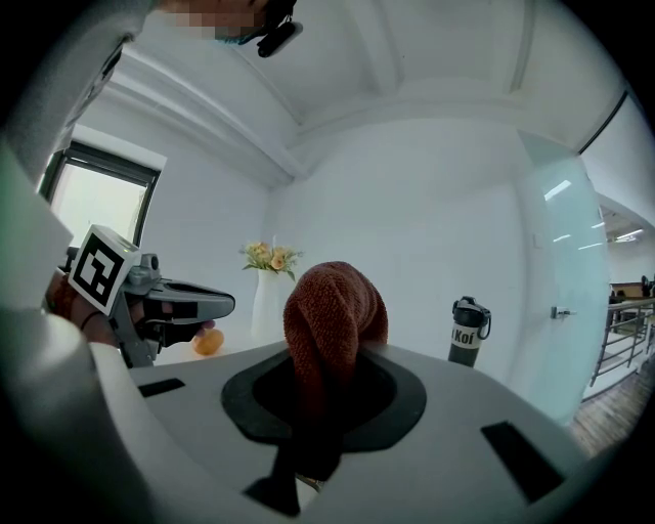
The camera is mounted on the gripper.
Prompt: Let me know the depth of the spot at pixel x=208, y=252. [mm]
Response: It's 1088 mm away.

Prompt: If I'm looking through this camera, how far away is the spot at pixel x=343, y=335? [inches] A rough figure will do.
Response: Close to 3 in.

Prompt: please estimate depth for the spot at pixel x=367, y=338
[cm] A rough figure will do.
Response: Looks like 9 cm.

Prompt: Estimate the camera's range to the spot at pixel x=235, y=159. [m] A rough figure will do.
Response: Estimated at 1.12 m.

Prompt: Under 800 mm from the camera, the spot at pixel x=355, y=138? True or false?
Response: False.

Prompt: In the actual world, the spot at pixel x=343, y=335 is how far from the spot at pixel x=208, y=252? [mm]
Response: The distance is about 1418 mm.

